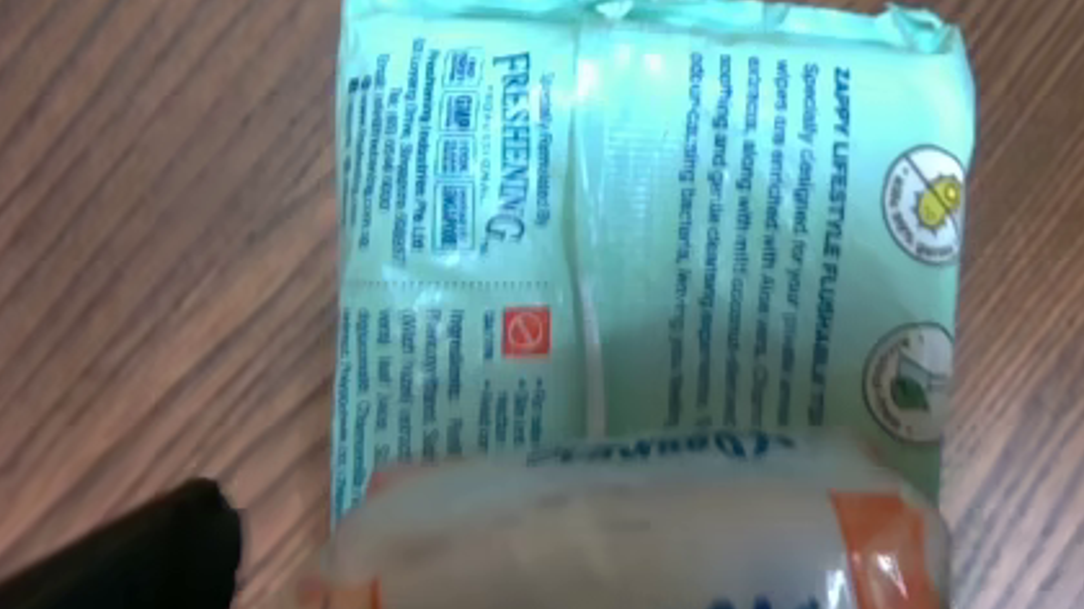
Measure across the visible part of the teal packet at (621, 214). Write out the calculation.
Real span ≈ 6.7 cm
Opposite edges: (341, 212), (963, 218)
Span in pixels = √((963 - 341)² + (218 - 212)²) = 622 px
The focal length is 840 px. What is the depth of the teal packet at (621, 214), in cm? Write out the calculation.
Distance = focal length × real span / span in pixels = 840 × 6.7 / 622 = 9.0 cm
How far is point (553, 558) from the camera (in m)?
0.065
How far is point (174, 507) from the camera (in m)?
0.084
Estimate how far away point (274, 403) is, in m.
0.189
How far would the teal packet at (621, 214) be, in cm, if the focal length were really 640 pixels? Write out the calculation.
Distance = focal length × real span / span in pixels = 640 × 6.7 / 622 = 6.9 cm
